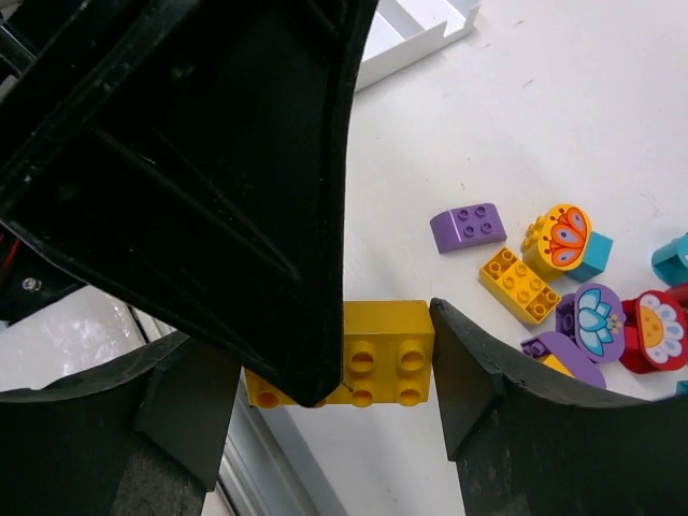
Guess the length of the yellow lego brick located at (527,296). Roughly 2.4 inches
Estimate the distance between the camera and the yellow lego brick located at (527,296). Roughly 13.4 inches
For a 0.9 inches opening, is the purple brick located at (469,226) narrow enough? No
